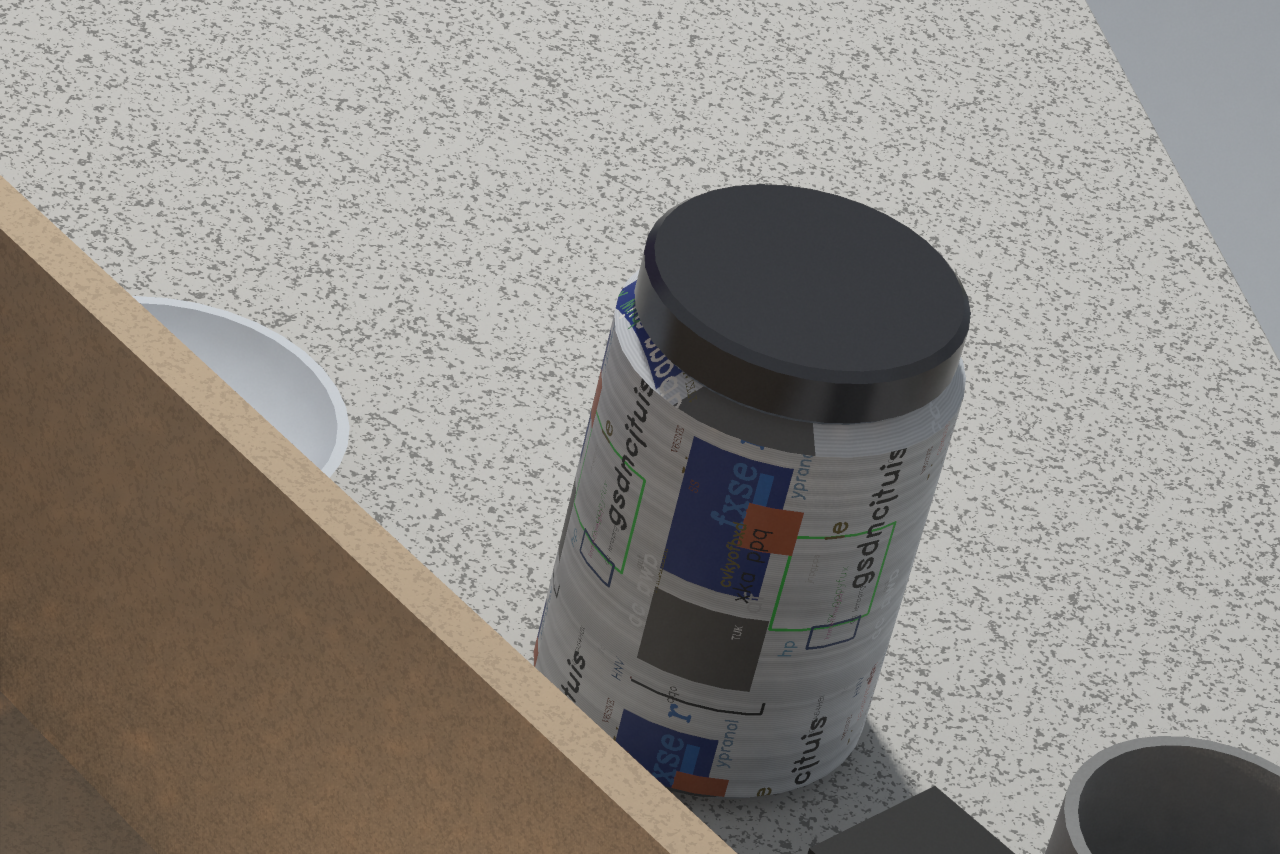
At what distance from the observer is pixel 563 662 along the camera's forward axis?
996 millimetres

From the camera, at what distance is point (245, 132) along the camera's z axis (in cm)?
118.8

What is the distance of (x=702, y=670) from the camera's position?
97.0 cm

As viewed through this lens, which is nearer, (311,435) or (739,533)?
(739,533)

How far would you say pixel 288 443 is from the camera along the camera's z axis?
0.877 metres

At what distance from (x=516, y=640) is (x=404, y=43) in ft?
0.886

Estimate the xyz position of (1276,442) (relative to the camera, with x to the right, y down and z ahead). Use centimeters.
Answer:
(17.6, 0.4, 116.7)

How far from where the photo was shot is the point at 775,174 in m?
1.226

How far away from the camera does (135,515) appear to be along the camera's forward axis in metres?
0.909

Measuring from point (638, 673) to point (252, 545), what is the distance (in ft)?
0.434

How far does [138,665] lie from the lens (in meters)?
0.925

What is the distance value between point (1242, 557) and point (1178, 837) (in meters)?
0.205

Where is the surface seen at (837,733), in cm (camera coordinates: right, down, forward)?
(4.7, 7.3, 99.8)

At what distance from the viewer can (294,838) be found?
0.897 meters

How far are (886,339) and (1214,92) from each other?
94.3cm

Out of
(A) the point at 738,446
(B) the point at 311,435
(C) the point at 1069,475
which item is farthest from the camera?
(C) the point at 1069,475

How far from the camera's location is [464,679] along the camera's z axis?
834 millimetres

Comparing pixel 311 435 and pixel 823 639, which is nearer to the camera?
pixel 823 639

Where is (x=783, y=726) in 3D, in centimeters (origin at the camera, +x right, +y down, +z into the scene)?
(3.3, 7.0, 98.3)

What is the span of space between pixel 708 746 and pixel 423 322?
0.642 ft

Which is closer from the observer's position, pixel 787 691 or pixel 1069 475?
pixel 787 691

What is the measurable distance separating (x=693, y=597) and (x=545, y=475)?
13.7cm

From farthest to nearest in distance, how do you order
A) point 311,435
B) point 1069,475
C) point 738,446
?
point 1069,475 → point 311,435 → point 738,446
